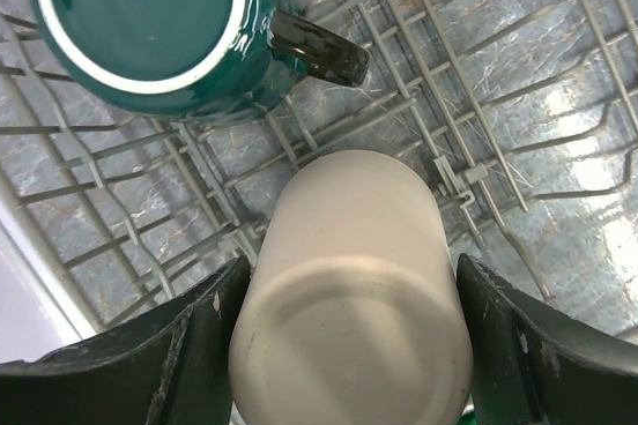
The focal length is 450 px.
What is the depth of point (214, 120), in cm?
19.7
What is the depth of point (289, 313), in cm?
10.3
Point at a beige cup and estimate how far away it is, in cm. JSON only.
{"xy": [349, 359], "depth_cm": 10.5}
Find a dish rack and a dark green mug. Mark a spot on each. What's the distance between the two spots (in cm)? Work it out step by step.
Dish rack: pixel (591, 225), depth ≈ 25.7 cm
Dark green mug: pixel (177, 24), depth ≈ 15.0 cm
Offset in the image plane ≈ 20.5 cm
Depth offset = 25.7 − 15.0 = 10.7 cm
Total distance = √(offset in the image plane² + depth offset²) = √(20.5² + 10.7²) = 23.1 cm
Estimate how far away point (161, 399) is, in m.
0.078
